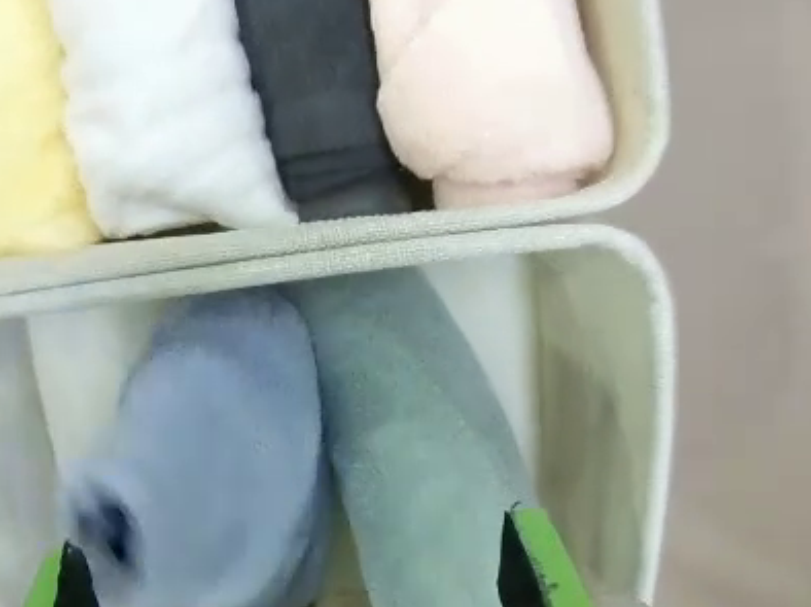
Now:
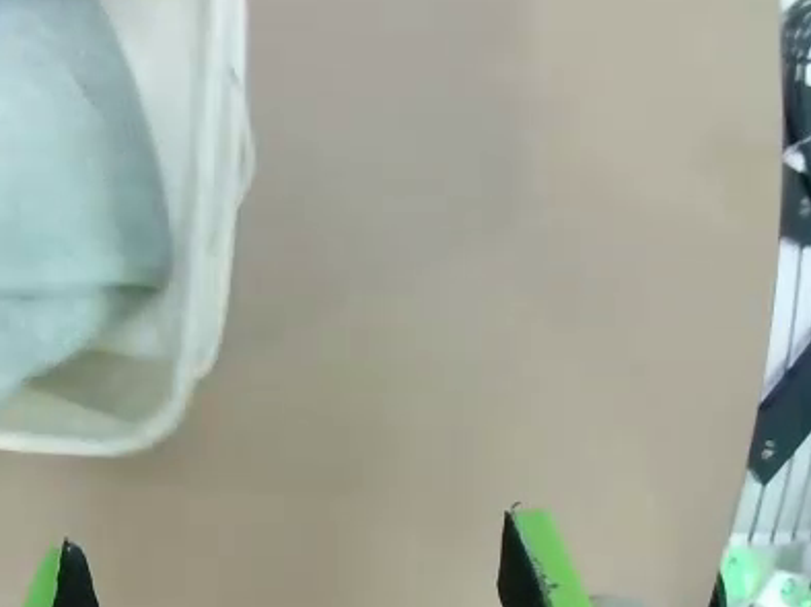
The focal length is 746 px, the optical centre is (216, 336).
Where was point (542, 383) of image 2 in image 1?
[808, 518]
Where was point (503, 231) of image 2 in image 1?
[783, 405]
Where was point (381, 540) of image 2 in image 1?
out of view
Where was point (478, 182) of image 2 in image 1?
[765, 367]
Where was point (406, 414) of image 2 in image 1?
[706, 572]
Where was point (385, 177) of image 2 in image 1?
[692, 384]
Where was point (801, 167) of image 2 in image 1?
out of view
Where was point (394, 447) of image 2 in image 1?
[696, 598]
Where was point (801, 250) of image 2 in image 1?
out of view
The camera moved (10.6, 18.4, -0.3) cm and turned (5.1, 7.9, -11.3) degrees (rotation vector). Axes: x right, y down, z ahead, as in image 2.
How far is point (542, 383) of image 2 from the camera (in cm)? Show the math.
Same point in image 1: (808, 518)
Lens distortion: too large to triangulate
Depth ~ 38.2 cm
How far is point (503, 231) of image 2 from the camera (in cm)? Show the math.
Same point in image 1: (783, 405)
Lens distortion: too large to triangulate
Depth ~ 37.3 cm
